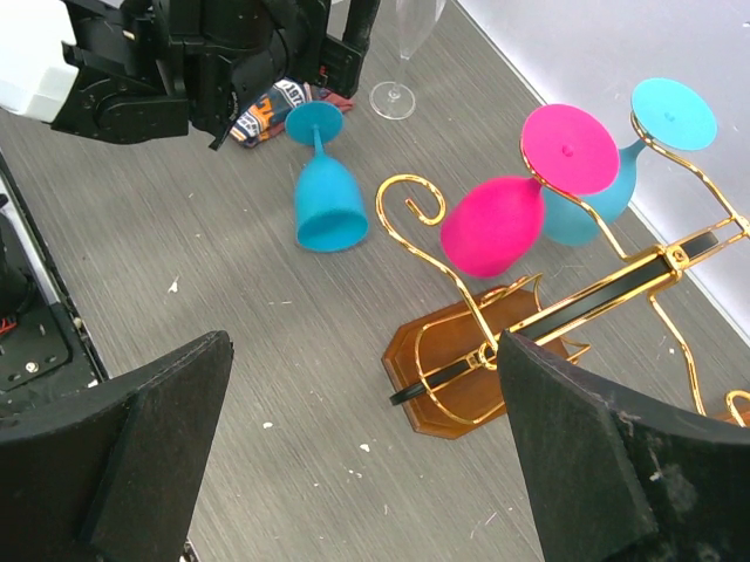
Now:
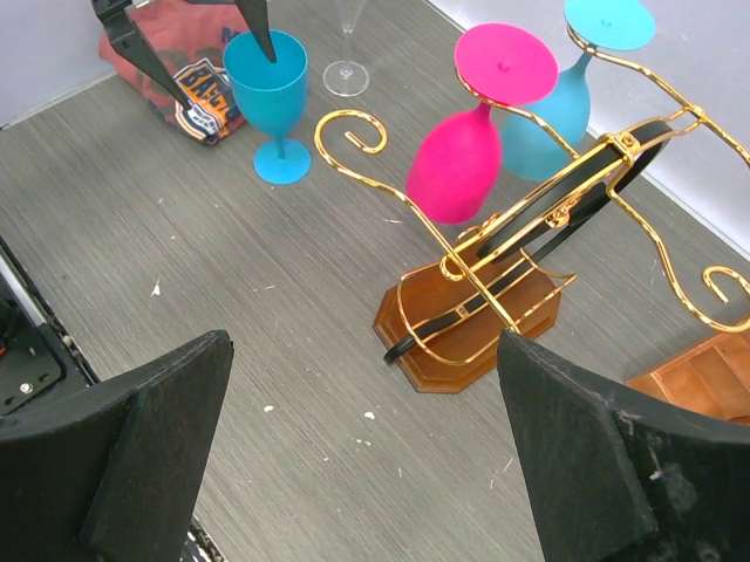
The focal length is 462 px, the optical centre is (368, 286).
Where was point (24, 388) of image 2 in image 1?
[29, 366]
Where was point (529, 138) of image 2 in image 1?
[570, 208]
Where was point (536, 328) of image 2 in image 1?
hidden
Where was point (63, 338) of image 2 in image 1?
[74, 320]
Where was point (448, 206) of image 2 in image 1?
[480, 262]
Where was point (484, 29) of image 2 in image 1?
[554, 110]
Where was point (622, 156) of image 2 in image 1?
[671, 270]
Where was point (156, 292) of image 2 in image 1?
[173, 288]
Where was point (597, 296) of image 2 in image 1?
[602, 364]
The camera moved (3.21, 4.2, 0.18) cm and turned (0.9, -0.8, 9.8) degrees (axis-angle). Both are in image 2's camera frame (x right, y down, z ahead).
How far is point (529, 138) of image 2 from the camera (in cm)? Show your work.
Match in image 1: (570, 208)
Lens distortion: small
Without the rotation = (570, 208) rotated by (-0.9, 0.8, -9.8) degrees = (561, 181)
Shift in y = 181 - 138 = 43 px
Pixels from centre = 181 - 286 = -105 px
Depth = (focal length * move down - pixels from centre * move ahead) / shift = (462 * 4.2 - (-105) * 0.18) / 43 = (1940.4 - (-18.9)) / 43 = 1959.3 / 43 = 45.6 cm
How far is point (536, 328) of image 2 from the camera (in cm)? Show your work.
Match in image 1: hidden, so can't triangulate
Depth by eye ~ 52.8 cm
